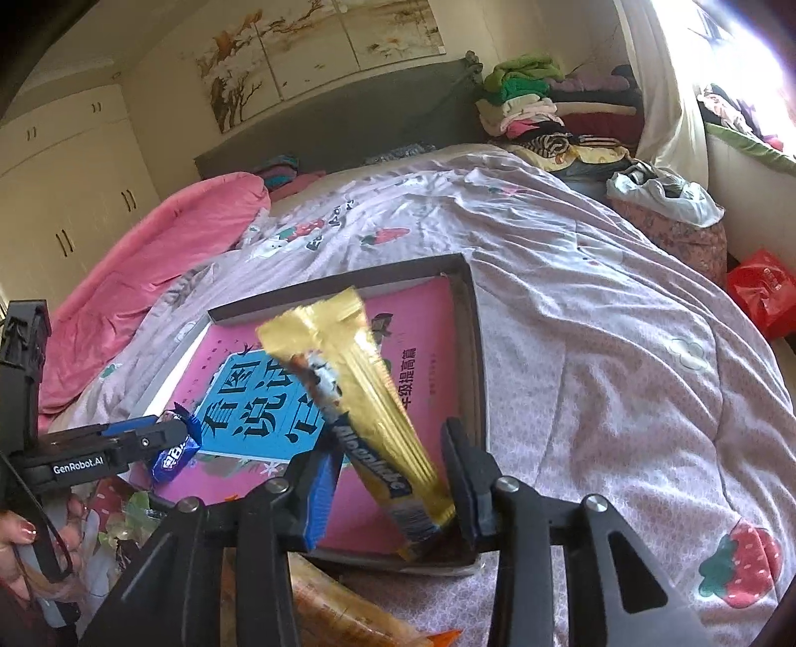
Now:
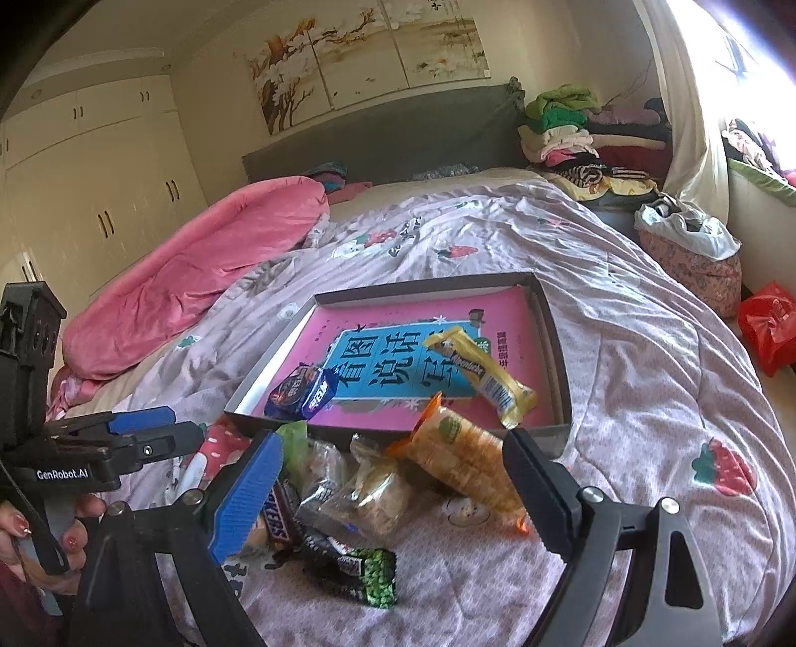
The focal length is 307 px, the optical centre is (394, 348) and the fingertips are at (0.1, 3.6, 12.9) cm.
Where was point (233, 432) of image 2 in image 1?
[114, 488]
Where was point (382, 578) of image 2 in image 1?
out of view
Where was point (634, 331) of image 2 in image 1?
[619, 337]
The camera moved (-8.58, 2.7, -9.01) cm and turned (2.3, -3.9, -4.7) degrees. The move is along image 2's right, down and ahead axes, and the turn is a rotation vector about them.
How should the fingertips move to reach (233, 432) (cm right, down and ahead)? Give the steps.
Match in image 1: (114, 488)
Lens distortion: too large to triangulate
Estimated depth ~ 26.9 cm
Right of the camera ~ -16.2 cm
Down from the camera ~ 8.4 cm
Offset = (right, down, depth) - fingertips = (-16.2, 8.4, 26.9) - (0.1, 3.6, 12.9) = (-16.3, 4.8, 14.0) cm
Between the fingers? no
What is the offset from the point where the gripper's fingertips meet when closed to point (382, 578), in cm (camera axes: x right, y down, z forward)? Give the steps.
Match in image 1: out of view, so can't triangulate
Estimated depth ~ 13.9 cm
Right of the camera ~ -0.7 cm
Down from the camera ~ 13.2 cm
Offset = (right, down, depth) - fingertips = (-0.7, 13.2, 13.9) - (0.1, 3.6, 12.9) = (-0.8, 9.6, 1.0) cm
Between the fingers? no
